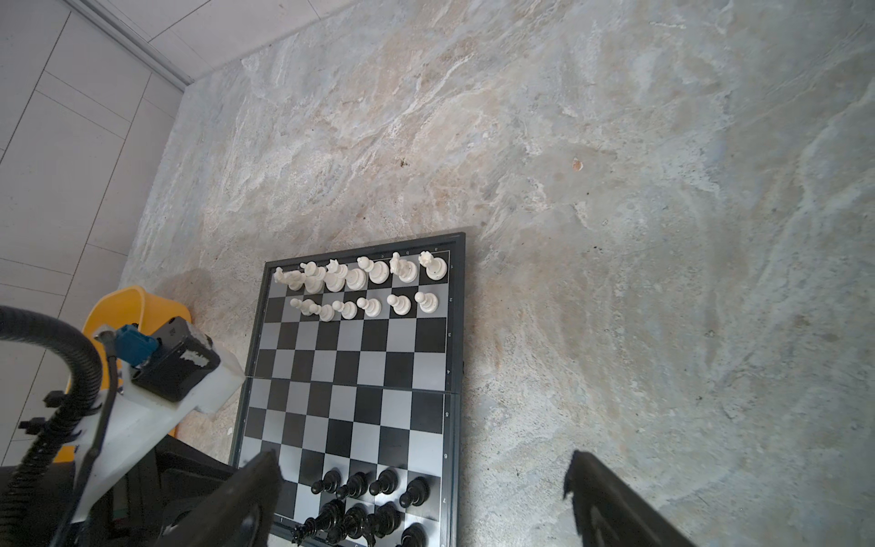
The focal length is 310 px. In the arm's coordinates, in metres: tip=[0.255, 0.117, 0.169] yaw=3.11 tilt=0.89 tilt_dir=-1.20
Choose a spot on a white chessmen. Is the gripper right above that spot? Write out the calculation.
White chessmen: pixel (435, 265)
Where the gripper would land: (511, 432)
Offset right in the picture ≈ -0.044 m
Offset up in the picture ≈ 0.123 m
Picture right, in the arm's axes = (cos(yaw), sin(yaw)) = (cos(3.11), sin(3.11)) = (-1.000, 0.032)
Picture up, in the arm's axes = (-sin(yaw), cos(yaw)) = (-0.032, -1.000)
Move = offset right · picture right + offset up · picture up = -0.044 · (-1.000, 0.032) + 0.123 · (-0.032, -1.000) = (0.040, -0.124) m
Target = tip + move = (0.255, 0.117) + (0.040, -0.124) = (0.295, -0.007) m
Length of the move = √(0.040² + (-0.124)²) = 0.130 m
Lined up (within 0.02 m)? 0.130 ≥ 0.02, so no
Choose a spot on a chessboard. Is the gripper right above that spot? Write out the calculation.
Chessboard: pixel (351, 394)
Where the gripper would land: (511, 432)
Offset right in the picture ≈ -0.133 m
Offset up in the picture ≈ 0.029 m
Picture right, in the arm's axes = (cos(yaw), sin(yaw)) = (cos(3.11), sin(3.11)) = (-1.000, 0.032)
Picture up, in the arm's axes = (-sin(yaw), cos(yaw)) = (-0.032, -1.000)
Move = offset right · picture right + offset up · picture up = -0.133 · (-1.000, 0.032) + 0.029 · (-0.032, -1.000) = (0.132, -0.033) m
Target = tip + move = (0.255, 0.117) + (0.132, -0.033) = (0.387, 0.084) m
Length of the move = √(0.132² + (-0.033)²) = 0.136 m
Lined up (within 0.02 m)? 0.136 ≥ 0.02, so no
